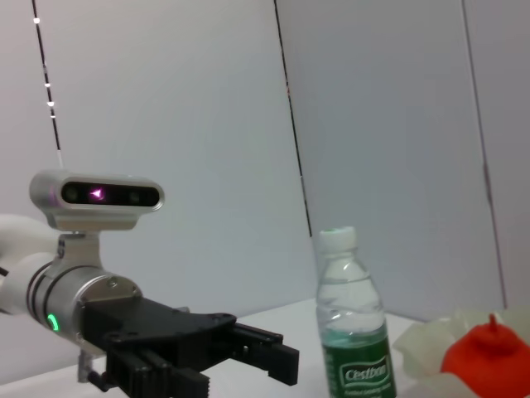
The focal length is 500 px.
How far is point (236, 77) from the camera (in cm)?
87.5
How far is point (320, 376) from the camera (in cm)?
57.0
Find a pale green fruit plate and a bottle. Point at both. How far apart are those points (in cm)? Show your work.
Pale green fruit plate: at (430, 342), depth: about 50.4 cm
Bottle: at (354, 327), depth: about 41.7 cm
Offset across the image: about 9.6 cm
Depth offset = 50.4 - 41.7 = 8.7 cm
Total distance = sqrt(offset across the image^2 + depth offset^2) = sqrt(9.6^2 + 8.7^2) = 13.0 cm
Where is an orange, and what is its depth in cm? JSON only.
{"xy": [489, 358], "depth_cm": 42.6}
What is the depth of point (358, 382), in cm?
41.4
